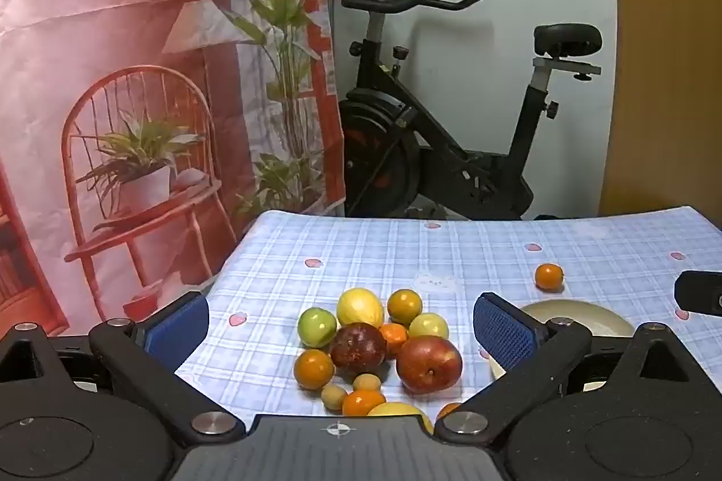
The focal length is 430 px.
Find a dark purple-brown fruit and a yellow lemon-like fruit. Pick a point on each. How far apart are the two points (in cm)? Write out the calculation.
Dark purple-brown fruit: at (358, 347), depth ≈ 37.2 cm
Yellow lemon-like fruit: at (358, 305), depth ≈ 43.5 cm
Offset in the image plane ≈ 2.3 cm
Depth offset = 43.5 − 37.2 = 6.3 cm
Distance = √(offset in the image plane² + depth offset²) = √(2.3² + 6.3²) = 6.7 cm
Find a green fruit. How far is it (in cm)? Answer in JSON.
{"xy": [316, 327], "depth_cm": 42.6}
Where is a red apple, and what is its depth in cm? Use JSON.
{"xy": [427, 363], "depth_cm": 34.9}
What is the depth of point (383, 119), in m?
1.30
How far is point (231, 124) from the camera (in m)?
0.98
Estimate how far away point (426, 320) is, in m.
0.42
